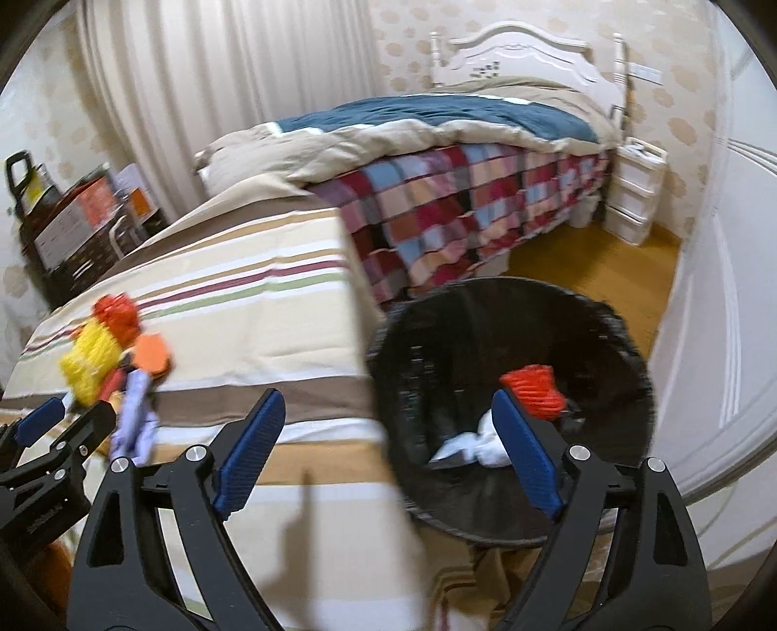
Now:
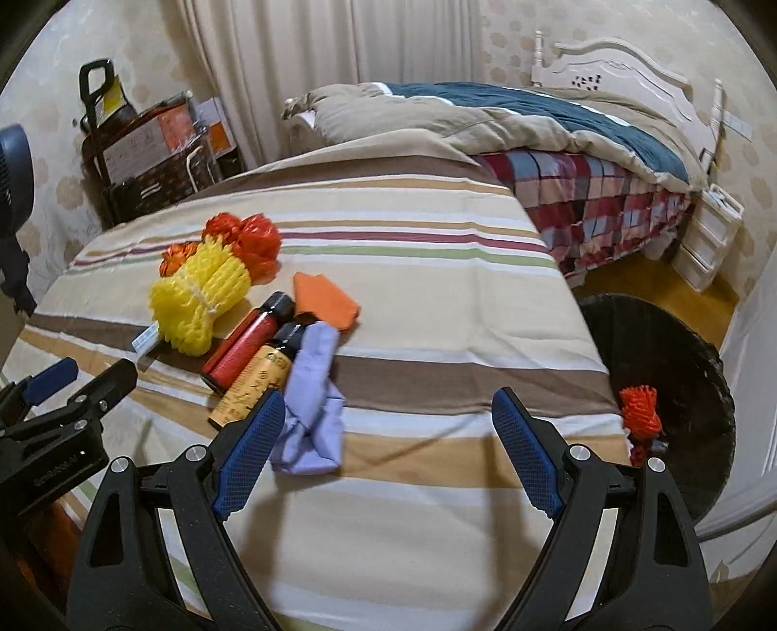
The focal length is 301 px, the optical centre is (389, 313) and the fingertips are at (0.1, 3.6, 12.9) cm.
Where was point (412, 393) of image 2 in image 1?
[192, 412]
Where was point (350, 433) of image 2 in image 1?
[157, 444]
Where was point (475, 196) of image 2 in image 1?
[291, 228]
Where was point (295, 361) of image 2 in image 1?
[125, 398]
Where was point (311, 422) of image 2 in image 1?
[131, 438]
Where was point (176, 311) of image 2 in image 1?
[74, 376]
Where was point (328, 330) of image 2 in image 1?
[141, 374]
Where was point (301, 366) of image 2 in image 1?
[126, 400]
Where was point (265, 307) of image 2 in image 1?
[120, 365]
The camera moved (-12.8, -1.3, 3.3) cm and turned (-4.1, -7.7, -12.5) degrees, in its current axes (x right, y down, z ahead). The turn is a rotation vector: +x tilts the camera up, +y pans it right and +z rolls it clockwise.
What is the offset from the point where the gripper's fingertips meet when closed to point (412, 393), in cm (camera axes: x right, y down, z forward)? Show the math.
Match in image 1: (192, 412)
Lens distortion: too large to triangulate
Depth by eye ~ 14.3 cm
Right of the camera = (x - centre x) * depth / focal length = (412 - 389) * 14.3 / 301 = 1.1 cm
Down from the camera = (y - centre y) * depth / focal length = (393 - 313) * 14.3 / 301 = 3.8 cm
From the fingertips = (right, down, depth) - fingertips = (1.1, 3.8, 14.3) - (0.1, 3.6, 12.9) = (1.0, 0.2, 1.4) cm
Between the fingers? maybe
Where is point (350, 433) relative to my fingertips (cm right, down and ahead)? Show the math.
Match in image 1: (157, 444)
Lens distortion: too large to triangulate
Depth by eye ~ 13.1 cm
Right of the camera ~ -1.8 cm
Down from the camera ~ 5.6 cm
From the fingertips = (right, down, depth) - fingertips = (-1.8, 5.6, 13.1) - (0.1, 3.6, 12.9) = (-1.9, 2.0, 0.2) cm
Between the fingers? no
